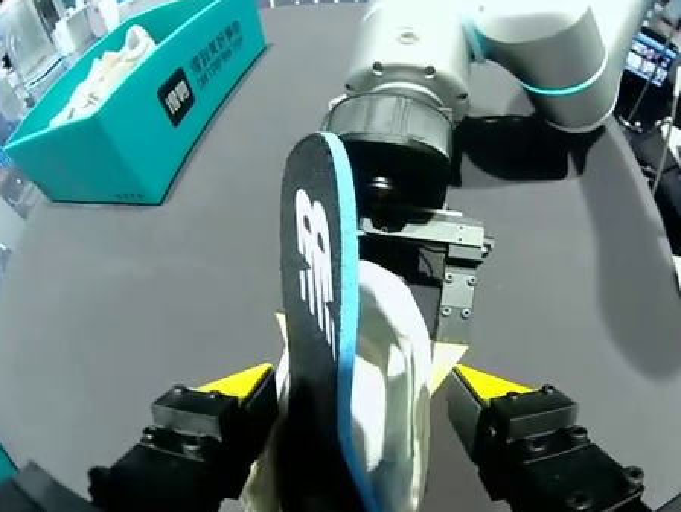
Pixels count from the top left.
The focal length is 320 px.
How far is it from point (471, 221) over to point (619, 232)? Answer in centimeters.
23.4 cm
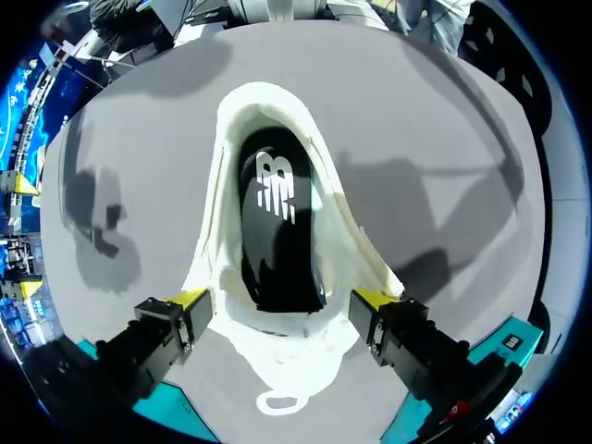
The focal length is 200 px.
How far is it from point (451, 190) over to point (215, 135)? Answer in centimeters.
30.6 cm
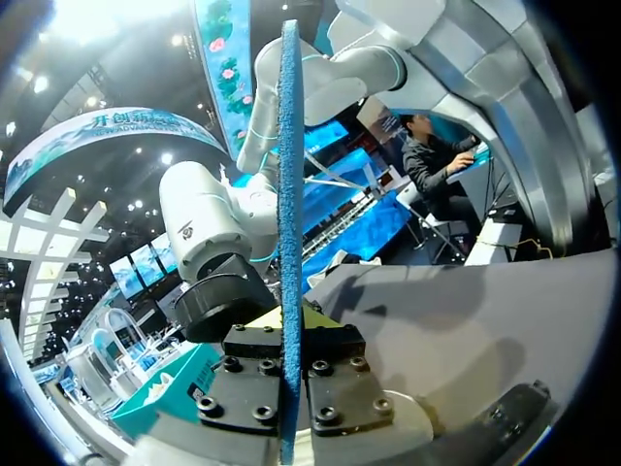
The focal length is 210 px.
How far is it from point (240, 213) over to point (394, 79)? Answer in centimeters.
43.5 cm
